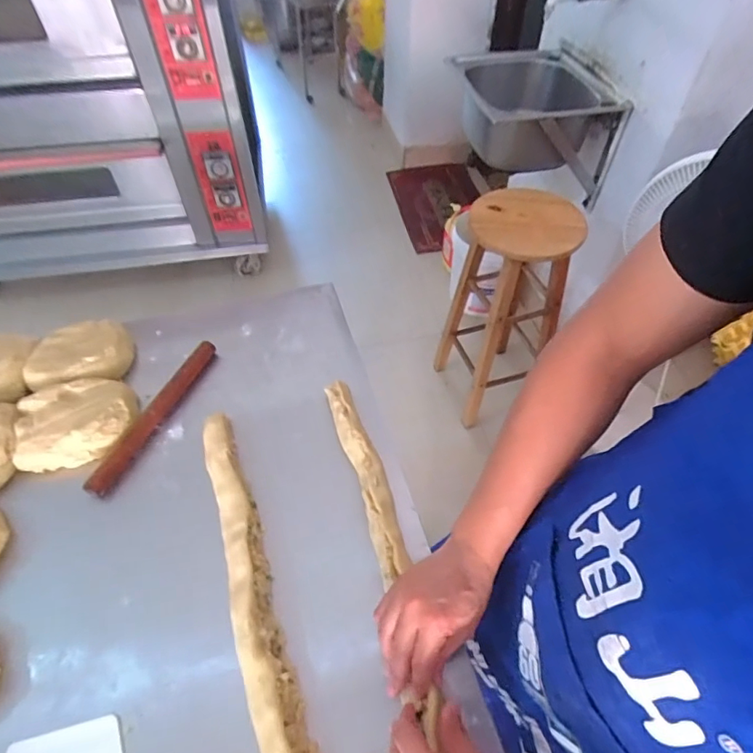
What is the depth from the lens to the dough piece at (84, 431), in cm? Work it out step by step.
Edges: (14, 424), (140, 410)
Actual size across the line of sight: about 18.1 cm
Apparent size = sqrt((140 - 14)^2 + (424 - 410)^2) = 127 px
Focal length: about 480 px
Distance from the camera = focal length * actual size / apparent size = 480 * 18.1 / 127 = 68.4 cm
